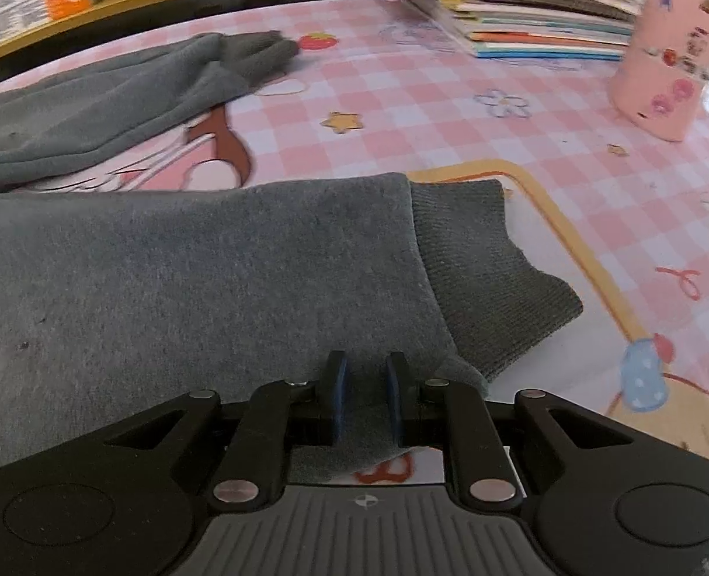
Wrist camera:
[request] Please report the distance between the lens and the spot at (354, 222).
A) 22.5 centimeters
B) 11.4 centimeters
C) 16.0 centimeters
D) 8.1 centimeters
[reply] C
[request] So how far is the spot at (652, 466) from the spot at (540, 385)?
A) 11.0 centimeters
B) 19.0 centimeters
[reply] A
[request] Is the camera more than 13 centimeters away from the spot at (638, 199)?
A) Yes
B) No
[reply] A
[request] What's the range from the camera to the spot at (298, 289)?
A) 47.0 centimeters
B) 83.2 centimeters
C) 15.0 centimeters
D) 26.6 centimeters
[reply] C
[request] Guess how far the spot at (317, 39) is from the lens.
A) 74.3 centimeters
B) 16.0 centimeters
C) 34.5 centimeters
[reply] C
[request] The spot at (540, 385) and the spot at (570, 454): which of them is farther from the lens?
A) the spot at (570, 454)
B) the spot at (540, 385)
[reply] B
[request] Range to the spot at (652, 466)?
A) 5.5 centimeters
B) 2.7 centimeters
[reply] A
